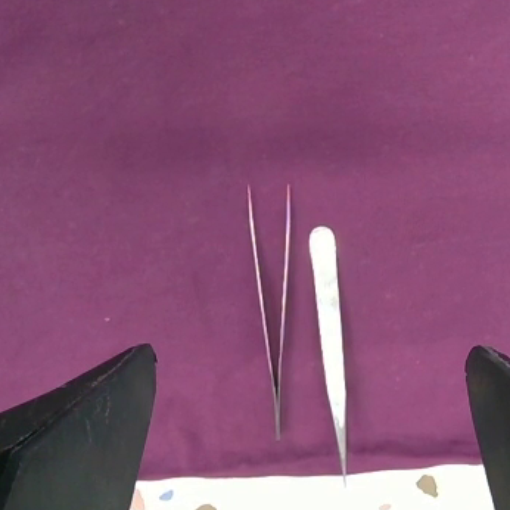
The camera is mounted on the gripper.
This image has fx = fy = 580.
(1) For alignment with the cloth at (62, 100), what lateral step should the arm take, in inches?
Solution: Just about 4 inches to the left.
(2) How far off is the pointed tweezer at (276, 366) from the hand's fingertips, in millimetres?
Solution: approx 128 millimetres
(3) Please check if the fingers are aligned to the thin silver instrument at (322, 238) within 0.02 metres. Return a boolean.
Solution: False
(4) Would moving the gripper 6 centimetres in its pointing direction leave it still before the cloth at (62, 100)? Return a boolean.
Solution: True
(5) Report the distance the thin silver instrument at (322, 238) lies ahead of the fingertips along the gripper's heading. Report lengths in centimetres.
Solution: 9 centimetres.
